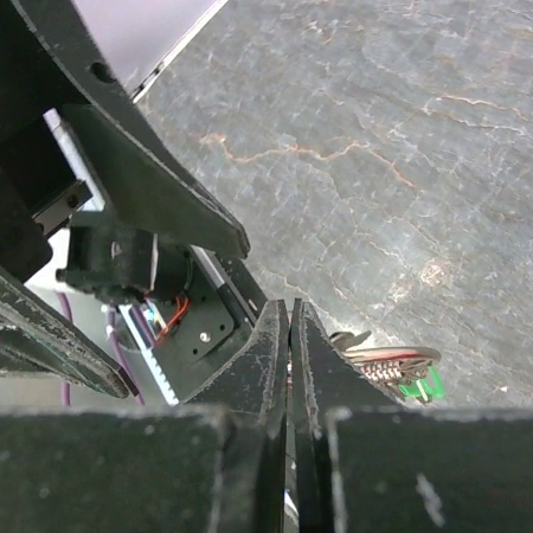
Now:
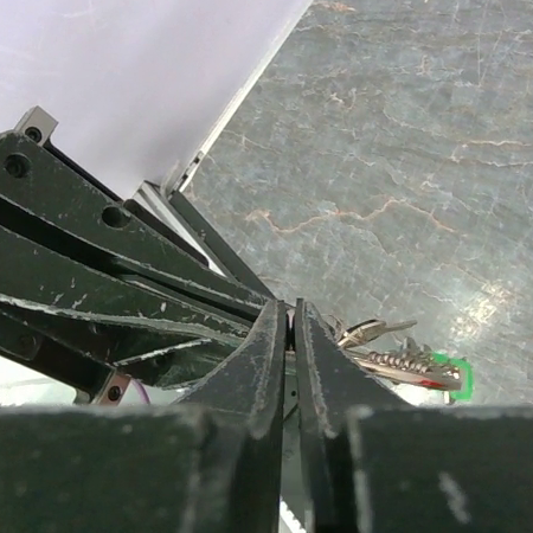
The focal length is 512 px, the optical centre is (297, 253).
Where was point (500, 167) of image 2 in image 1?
[470, 127]
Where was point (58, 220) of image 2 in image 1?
moved
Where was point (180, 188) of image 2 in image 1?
[134, 99]
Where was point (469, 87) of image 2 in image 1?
[455, 38]
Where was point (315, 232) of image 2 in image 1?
[270, 166]
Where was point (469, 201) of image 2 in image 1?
[433, 157]
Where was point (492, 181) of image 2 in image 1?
[459, 140]
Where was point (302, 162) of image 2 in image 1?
[268, 90]
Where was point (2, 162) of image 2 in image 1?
moved
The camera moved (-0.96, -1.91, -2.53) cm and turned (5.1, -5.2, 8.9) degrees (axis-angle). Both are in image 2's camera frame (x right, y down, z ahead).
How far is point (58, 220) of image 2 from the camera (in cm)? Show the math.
Same point in image 1: it moved, so can't triangulate
Estimated depth ≈ 15.9 cm
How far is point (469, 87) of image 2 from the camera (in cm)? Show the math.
Same point in image 1: (455, 38)
Lens distortion: small
Without the rotation = (455, 38) rotated by (-5.1, 5.2, -8.9) degrees = (469, 59)
Shift in y = 59 - 87 = -28 px
Pixels from centre = 59 - 253 = -194 px
Depth = (focal length · move down - pixels from centre · move ahead) / shift = (512 · (-1.91) - (-194) · (-2.53)) / (-28) = (-977.92 - 490.82) / (-28) = -1468.74 / (-28) = 52.5 cm
